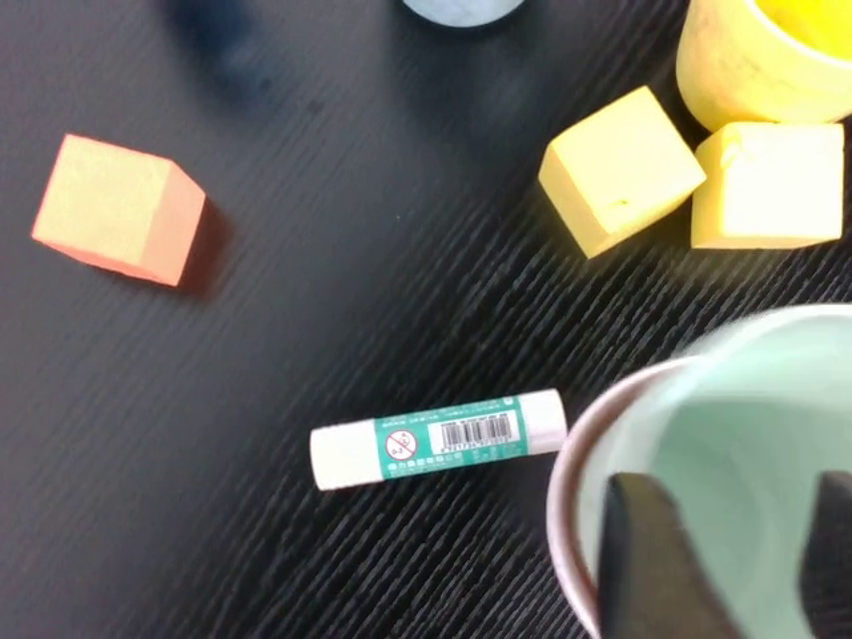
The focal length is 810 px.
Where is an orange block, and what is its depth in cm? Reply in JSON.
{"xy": [119, 208], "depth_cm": 27.0}
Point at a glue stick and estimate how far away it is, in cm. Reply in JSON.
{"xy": [437, 437], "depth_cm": 26.7}
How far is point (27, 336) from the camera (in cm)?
30.7
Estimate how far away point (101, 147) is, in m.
0.27
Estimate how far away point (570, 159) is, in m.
0.27
